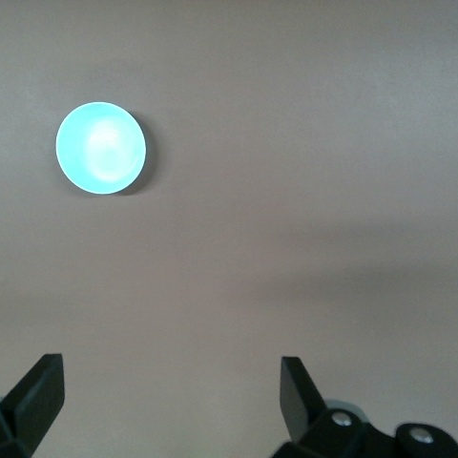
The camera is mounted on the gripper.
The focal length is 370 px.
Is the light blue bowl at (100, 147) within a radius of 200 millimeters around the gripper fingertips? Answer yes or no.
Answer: no
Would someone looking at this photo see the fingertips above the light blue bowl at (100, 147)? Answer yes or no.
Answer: no
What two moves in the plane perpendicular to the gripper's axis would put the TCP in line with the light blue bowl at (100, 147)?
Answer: 128 millimeters to the left, 136 millimeters up
